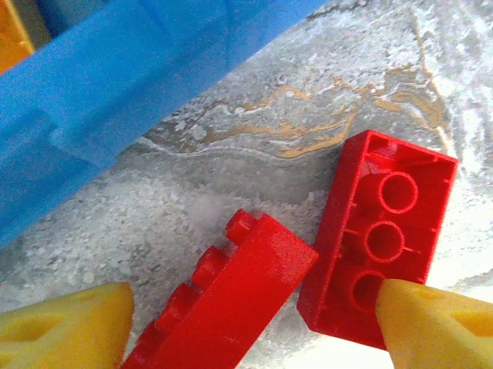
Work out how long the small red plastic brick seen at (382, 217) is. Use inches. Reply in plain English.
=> Around 2.5 in, longest side.
